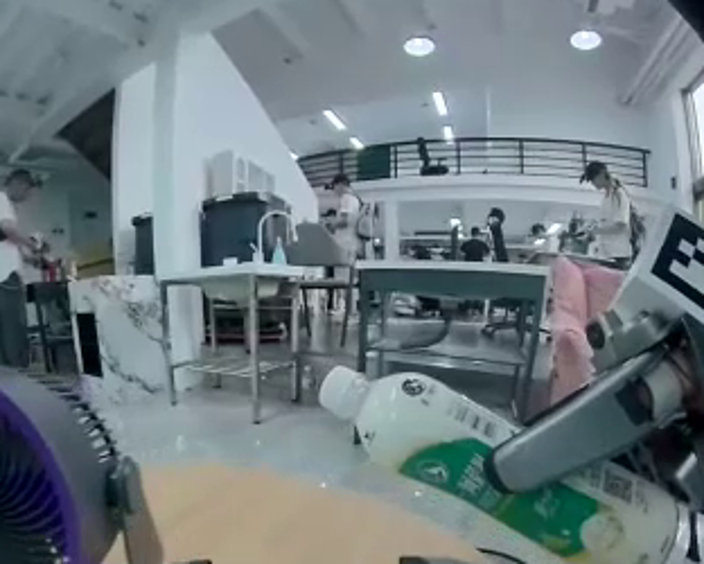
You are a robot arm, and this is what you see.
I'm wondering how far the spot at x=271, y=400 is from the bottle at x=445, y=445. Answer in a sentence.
I'd say 2.02m.
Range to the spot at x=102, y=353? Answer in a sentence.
That's 1.68m.
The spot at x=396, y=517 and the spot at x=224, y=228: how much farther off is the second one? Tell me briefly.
Looks like 1.90m.
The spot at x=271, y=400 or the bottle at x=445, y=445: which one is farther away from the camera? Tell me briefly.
Probably the spot at x=271, y=400.
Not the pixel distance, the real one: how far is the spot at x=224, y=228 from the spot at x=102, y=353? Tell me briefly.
About 1.10m, straight-line.
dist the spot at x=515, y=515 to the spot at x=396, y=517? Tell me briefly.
Close to 0.18m.
